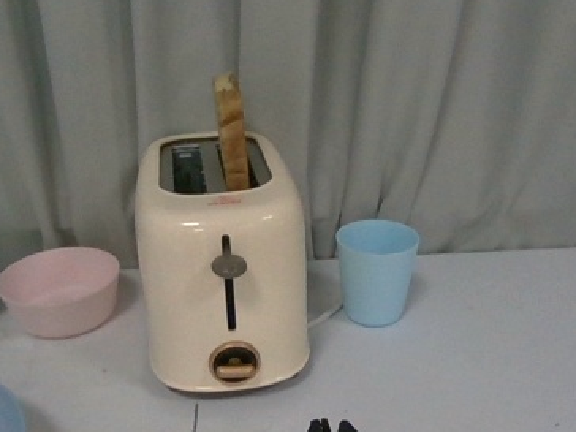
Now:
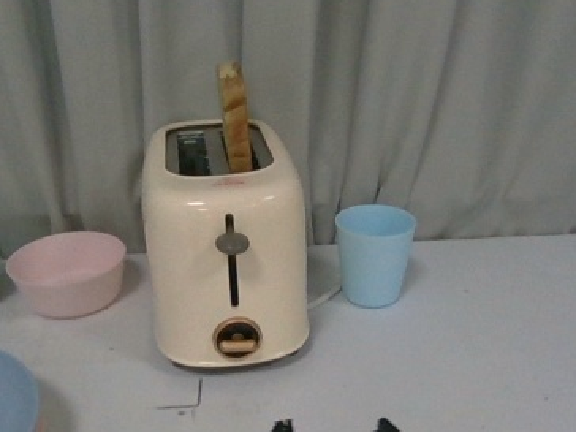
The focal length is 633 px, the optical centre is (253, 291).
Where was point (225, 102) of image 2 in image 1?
[221, 116]
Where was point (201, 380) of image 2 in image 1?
[197, 405]
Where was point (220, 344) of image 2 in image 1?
[217, 368]
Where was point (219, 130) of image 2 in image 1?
[215, 143]
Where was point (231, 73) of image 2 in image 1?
[228, 86]
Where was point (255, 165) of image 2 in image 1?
[253, 181]
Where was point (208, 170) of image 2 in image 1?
[204, 185]
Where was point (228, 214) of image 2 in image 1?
[225, 235]
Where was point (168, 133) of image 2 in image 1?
[163, 147]
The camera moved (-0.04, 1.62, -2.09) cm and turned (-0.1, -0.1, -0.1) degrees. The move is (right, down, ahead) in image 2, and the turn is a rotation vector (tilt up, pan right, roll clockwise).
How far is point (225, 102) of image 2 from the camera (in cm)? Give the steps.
Same point in image 1: (221, 116)
Lens distortion: small
Corrected for the turn = (221, 116) rotated by (0.1, 0.1, 0.1) degrees = (222, 115)
Shift in y = 115 - 102 = 13 px
Pixels from centre = 115 - 291 = -176 px
Depth = (focal length · move down - pixels from centre · move ahead) / shift = (633 · 1.62 - (-176) · (-2.09)) / 13 = (1025.46 - 367.84) / 13 = 657.62 / 13 = 50.6 cm
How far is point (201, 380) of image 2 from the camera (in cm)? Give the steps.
Same point in image 1: (197, 405)
Lens distortion: small
Corrected for the turn = (197, 405) rotated by (0.1, 0.1, 0.1) degrees = (198, 404)
Shift in y = 404 - 380 = 24 px
Pixels from centre = 404 - 291 = 113 px
Depth = (focal length · move down - pixels from centre · move ahead) / shift = (633 · 1.62 - 113 · (-2.09)) / 24 = (1025.46 - (-236.17)) / 24 = 1261.63 / 24 = 52.6 cm
